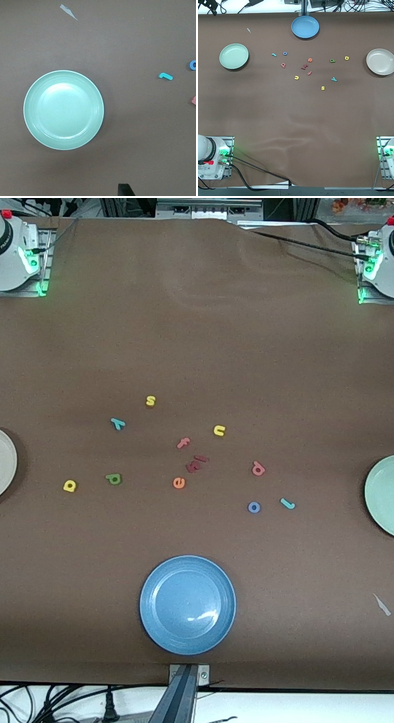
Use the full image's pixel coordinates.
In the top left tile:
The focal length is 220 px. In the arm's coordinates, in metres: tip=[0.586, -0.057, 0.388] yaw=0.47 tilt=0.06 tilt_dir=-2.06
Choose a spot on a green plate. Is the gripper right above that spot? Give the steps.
Green plate: at (64, 110)
Spot straight below the gripper: (71, 113)
Offset right in the picture ≈ -0.018 m
Offset up in the picture ≈ 0.008 m
Picture right, in the arm's axes = (cos(yaw), sin(yaw)) = (cos(0.47), sin(0.47)) = (0.892, 0.453)
Picture up, in the arm's axes = (-sin(yaw), cos(yaw)) = (-0.453, 0.892)
Move = offset right * picture right + offset up * picture up = -0.018 * (0.892, 0.453) + 0.008 * (-0.453, 0.892) = (-0.020, -0.001) m
New position = tip + move = (0.586, -0.057) + (-0.020, -0.001) = (0.566, -0.058) m
Length of the move = sqrt((-0.020)^2 + (-0.001)^2) = 0.02002 m
Lined up (within 0.02 m)? 0.02002 >= 0.02, so no
